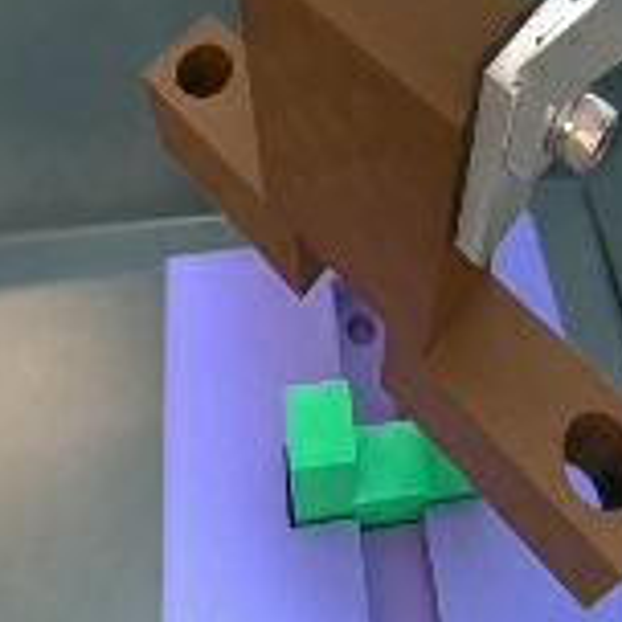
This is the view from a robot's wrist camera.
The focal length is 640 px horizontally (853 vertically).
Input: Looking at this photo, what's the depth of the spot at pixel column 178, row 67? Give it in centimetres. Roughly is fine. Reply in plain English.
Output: That's 22 cm.
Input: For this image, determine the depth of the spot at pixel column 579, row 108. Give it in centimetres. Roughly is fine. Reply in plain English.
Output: 10 cm, roughly.
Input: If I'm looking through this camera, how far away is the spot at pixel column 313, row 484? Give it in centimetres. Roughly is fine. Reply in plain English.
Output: Roughly 30 cm.
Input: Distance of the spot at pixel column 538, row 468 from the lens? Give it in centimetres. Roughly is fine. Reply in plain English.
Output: It's about 16 cm away.
